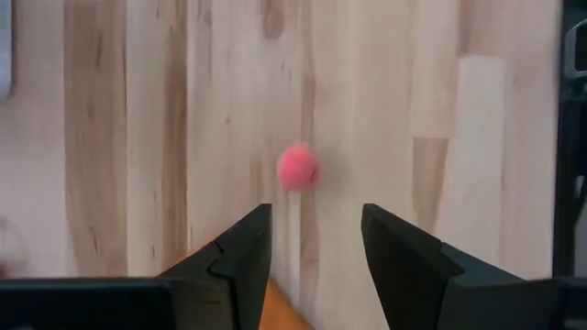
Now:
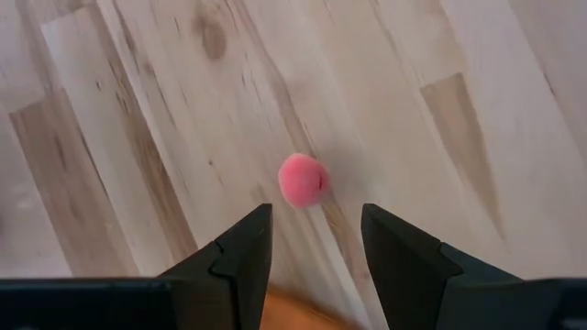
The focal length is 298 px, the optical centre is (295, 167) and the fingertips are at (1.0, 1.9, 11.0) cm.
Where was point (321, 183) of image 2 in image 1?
[313, 177]
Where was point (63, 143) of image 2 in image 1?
[105, 45]
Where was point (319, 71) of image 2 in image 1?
[345, 87]
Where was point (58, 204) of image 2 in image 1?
[77, 96]
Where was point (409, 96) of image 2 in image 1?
[403, 139]
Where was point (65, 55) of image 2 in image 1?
out of view
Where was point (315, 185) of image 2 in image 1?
[307, 176]
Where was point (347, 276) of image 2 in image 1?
[297, 258]
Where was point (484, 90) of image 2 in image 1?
[458, 159]
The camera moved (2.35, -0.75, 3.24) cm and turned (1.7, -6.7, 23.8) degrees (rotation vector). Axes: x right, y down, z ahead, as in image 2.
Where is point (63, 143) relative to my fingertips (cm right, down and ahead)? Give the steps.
Match in image 1: (105, 45)
Lens distortion: small
Corrected for the turn = (105, 45) rotated by (-1.7, 6.7, -23.8) degrees = (123, 136)
Disparity in x = 123 - 63 = 60 px
Pixels from centre = 123 - 295 = -172 px
Depth = (focal length * move right - pixels from centre * move ahead) / disparity = (298 * 2.35 - (-172) * 3.24) / 60 = (700.3 - (-557.28)) / 60 = 1257.58 / 60 = 21.0 cm
Right of the camera: about -16.6 cm
Down from the camera: about -1.7 cm
Offset = (right, down, depth) - fingertips = (-16.6, -1.7, 21.0) - (1.0, 1.9, 11.0) = (-17.6, -3.6, 10.0) cm
Between the fingers? no
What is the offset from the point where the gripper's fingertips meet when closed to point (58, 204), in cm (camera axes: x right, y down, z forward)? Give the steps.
Match in image 1: (77, 96)
Lens distortion: small
Corrected for the turn = (77, 96) rotated by (-1.7, 6.7, -23.8) degrees = (119, 190)
Disparity in x = 119 - 58 = 61 px
Pixels from centre = 119 - 295 = -176 px
Depth = (focal length * move right - pixels from centre * move ahead) / disparity = (298 * 2.35 - (-176) * 3.24) / 61 = (700.3 - (-570.24)) / 61 = 1270.54 / 61 = 20.8 cm
Right of the camera: about -16.8 cm
Down from the camera: about 2.6 cm
Offset = (right, down, depth) - fingertips = (-16.8, 2.6, 20.8) - (1.0, 1.9, 11.0) = (-17.8, 0.7, 9.8) cm
Between the fingers? no
